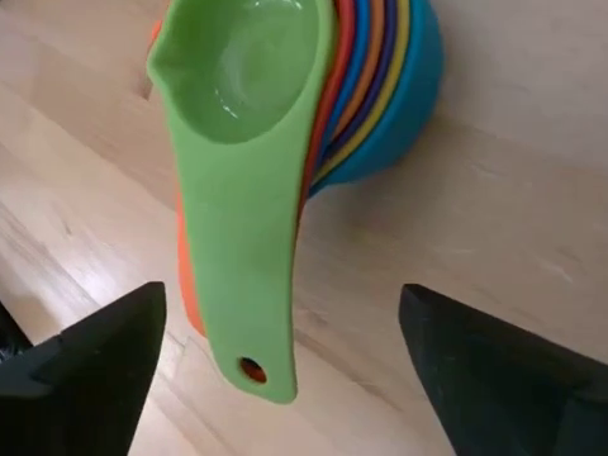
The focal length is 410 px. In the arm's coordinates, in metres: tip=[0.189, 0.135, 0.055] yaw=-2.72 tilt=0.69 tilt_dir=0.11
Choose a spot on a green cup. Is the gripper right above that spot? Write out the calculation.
Green cup: pixel (248, 151)
Going straight down, the gripper lands at: (289, 296)
Gap right in the image ≈ -0.008 m
Gap up in the image ≈ 0.038 m
Image right, in the arm's axes = (cos(yaw), sin(yaw)) = (cos(-2.72), sin(-2.72)) = (-0.912, -0.409)
Image up, in the arm's axes = (-sin(yaw), cos(yaw)) = (0.409, -0.912)
Move = gap right × image right + gap up × image up = -0.008 × (-0.912, -0.409) + 0.038 × (0.409, -0.912) = (0.023, -0.031) m
New position = tip + move = (0.189, 0.135) + (0.023, -0.031) = (0.212, 0.104) m
Distance to move = √(0.023² + (-0.031)²) = 0.039 m
Lined up (within 0.02 m)? 0.039 ≥ 0.02, so no
